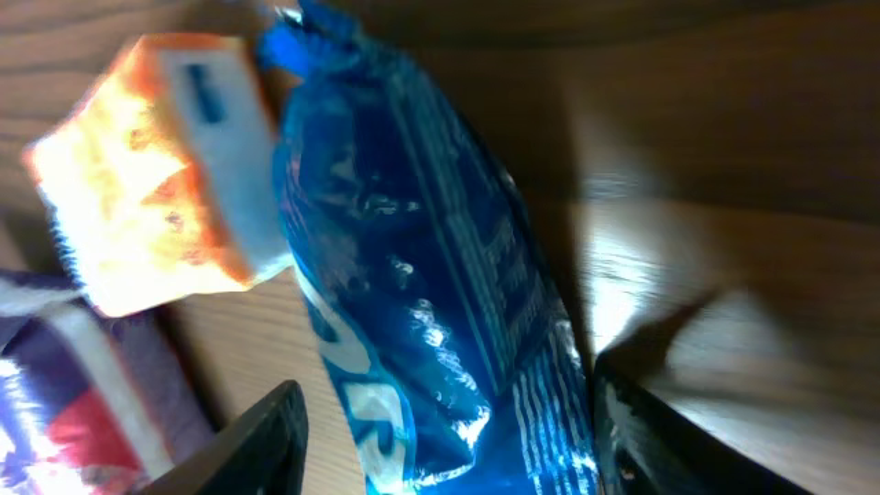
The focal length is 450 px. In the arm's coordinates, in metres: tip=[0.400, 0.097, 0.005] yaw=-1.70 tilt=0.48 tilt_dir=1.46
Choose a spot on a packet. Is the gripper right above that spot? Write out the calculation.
Packet: pixel (442, 323)
Where the gripper would land: (435, 409)
Gap right in the image ≈ 0.006 m
Gap up in the image ≈ 0.030 m
Image right, in the arm's axes = (cos(yaw), sin(yaw)) = (cos(-1.70), sin(-1.70)) = (-0.129, -0.992)
Image up, in the arm's axes = (-sin(yaw), cos(yaw)) = (0.992, -0.129)
Move = gap right × image right + gap up × image up = 0.006 × (-0.129, -0.992) + 0.030 × (0.992, -0.129) = (0.029, -0.010) m
New position = tip + move = (0.400, 0.097) + (0.029, -0.010) = (0.429, 0.087) m
Distance to move = √(0.029² + (-0.010)²) = 0.031 m
Lined up (within 0.02 m)? 0.031 ≥ 0.02, so no
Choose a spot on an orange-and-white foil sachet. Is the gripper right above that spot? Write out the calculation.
Orange-and-white foil sachet: pixel (151, 167)
Where the gripper would land: (435, 409)
Gap right in the image ≈ -0.058 m
Gap up in the image ≈ 0.049 m
Image right, in the arm's axes = (cos(yaw), sin(yaw)) = (cos(-1.70), sin(-1.70)) = (-0.129, -0.992)
Image up, in the arm's axes = (-sin(yaw), cos(yaw)) = (0.992, -0.129)
Move = gap right × image right + gap up × image up = -0.058 × (-0.129, -0.992) + 0.049 × (0.992, -0.129) = (0.056, 0.051) m
New position = tip + move = (0.400, 0.097) + (0.056, 0.051) = (0.456, 0.148) m
Distance to move = √(0.056² + 0.051²) = 0.076 m
Lined up (within 0.02 m)? 0.076 ≥ 0.02, so no
